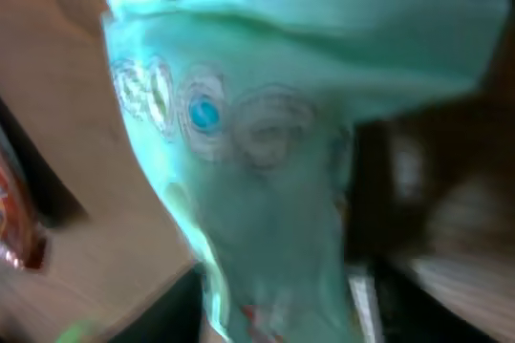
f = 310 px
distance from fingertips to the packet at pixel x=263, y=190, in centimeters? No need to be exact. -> I'd put it at 4 centimeters.
